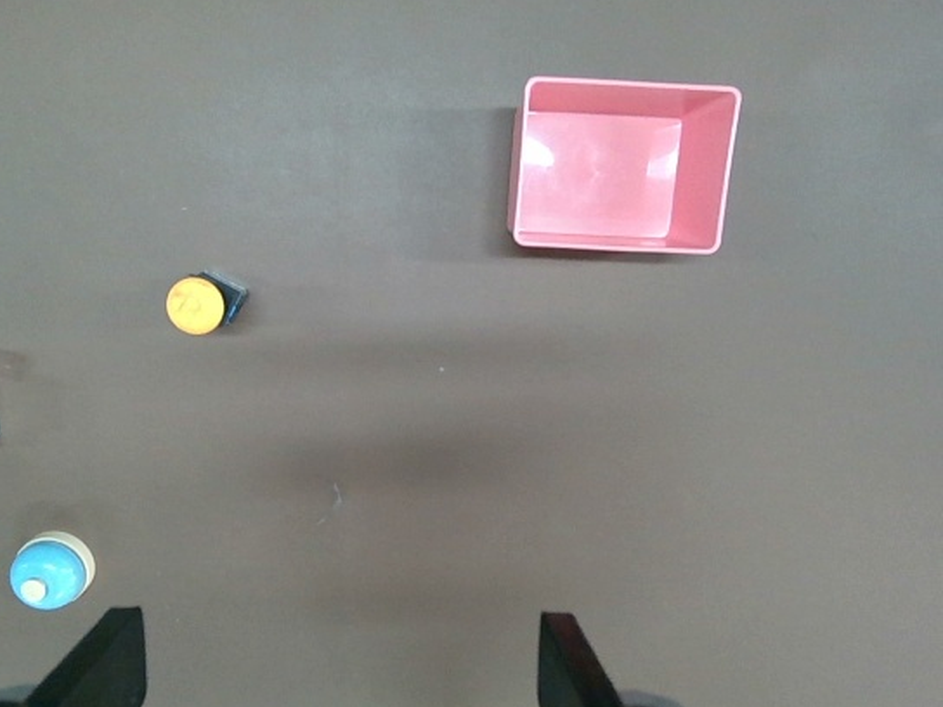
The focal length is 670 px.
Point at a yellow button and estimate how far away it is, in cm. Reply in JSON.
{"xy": [193, 304], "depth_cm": 45.6}
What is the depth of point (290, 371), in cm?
54.9
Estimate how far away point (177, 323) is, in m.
0.458
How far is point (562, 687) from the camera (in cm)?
12.7
